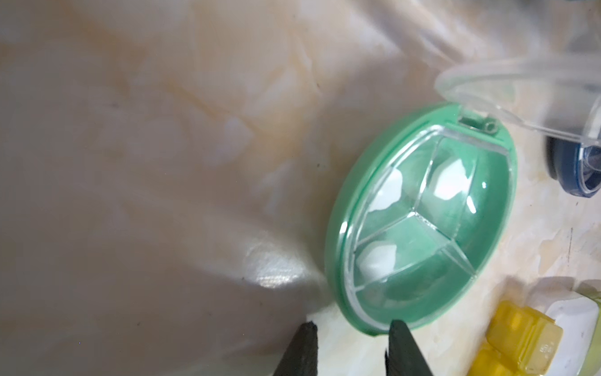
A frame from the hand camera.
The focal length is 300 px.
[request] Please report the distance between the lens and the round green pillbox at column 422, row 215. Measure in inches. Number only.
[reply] 3.8
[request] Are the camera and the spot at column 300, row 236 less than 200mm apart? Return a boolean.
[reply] True
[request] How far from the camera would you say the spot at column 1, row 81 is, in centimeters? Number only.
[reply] 5.4
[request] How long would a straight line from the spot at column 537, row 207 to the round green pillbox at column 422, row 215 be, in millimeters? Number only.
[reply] 111
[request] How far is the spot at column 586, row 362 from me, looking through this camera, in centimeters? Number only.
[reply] 22.0
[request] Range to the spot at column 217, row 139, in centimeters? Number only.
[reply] 7.0
